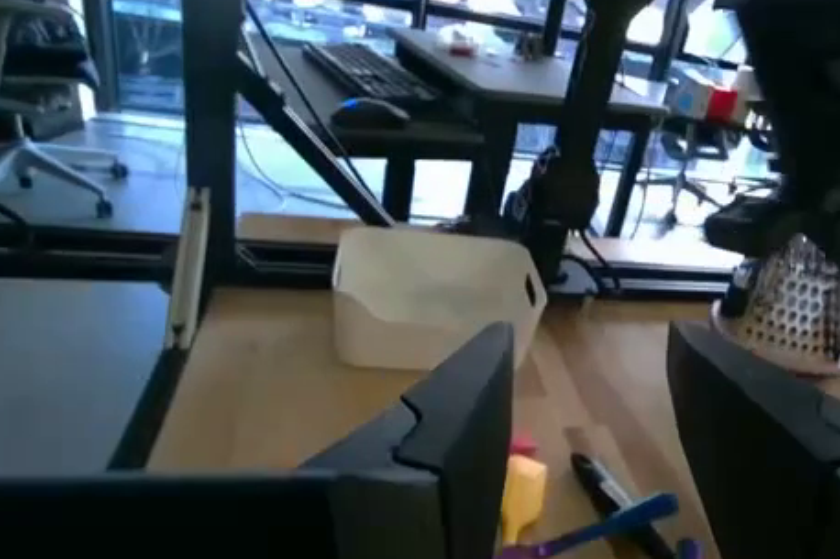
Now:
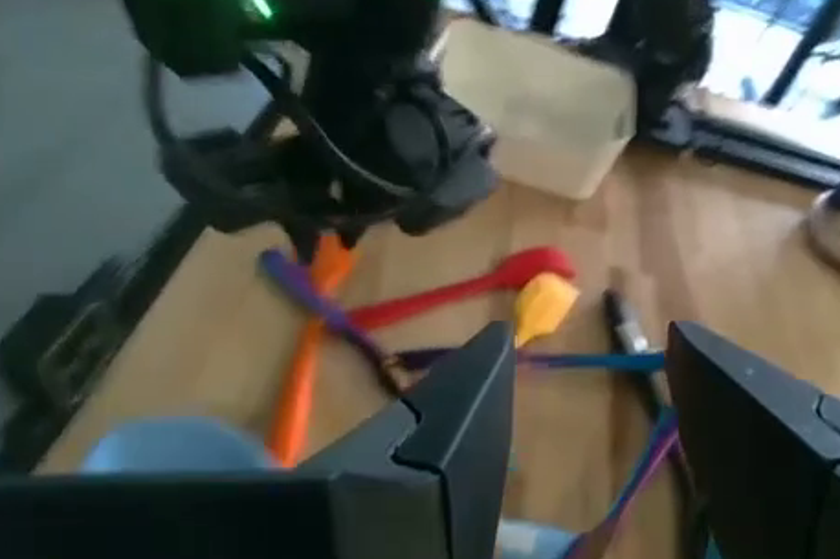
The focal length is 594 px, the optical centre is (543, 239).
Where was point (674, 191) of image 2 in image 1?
[591, 338]
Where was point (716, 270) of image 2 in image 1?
[658, 401]
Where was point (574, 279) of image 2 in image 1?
[537, 452]
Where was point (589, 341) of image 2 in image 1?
[576, 515]
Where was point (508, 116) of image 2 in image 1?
[417, 309]
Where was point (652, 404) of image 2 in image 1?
[661, 557]
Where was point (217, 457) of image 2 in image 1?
out of view
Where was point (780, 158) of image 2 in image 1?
[670, 283]
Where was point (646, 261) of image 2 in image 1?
[593, 411]
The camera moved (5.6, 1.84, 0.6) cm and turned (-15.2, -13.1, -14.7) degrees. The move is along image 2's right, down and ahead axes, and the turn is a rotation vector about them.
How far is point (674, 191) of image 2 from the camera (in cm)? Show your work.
In image 1: (591, 338)
Lens distortion: small
With the camera's turn undone = (591, 338) rotated by (15.2, 13.1, 14.7) degrees = (723, 208)
Shift in x = 723 - 674 = 49 px
Pixels from centre = 723 - 543 = 180 px
Depth = (focal length × move right - pixels from centre × move ahead) / shift = (594 × 5.6 - 180 × 0.6) / 49 = (3326.4 - 108) / 49 = 3218.4 / 49 = 65.7 cm
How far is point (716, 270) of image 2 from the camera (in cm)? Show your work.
In image 1: (658, 401)
Lens distortion: small
With the camera's turn undone = (658, 401) rotated by (15.2, 13.1, 14.7) degrees = (772, 288)
Shift in x = 772 - 716 = 56 px
Pixels from centre = 772 - 543 = 229 px
Depth = (focal length × move right - pixels from centre × move ahead) / shift = (594 × 5.6 - 229 × 0.6) / 56 = (3326.4 - 137.4) / 56 = 3189 / 56 = 56.9 cm
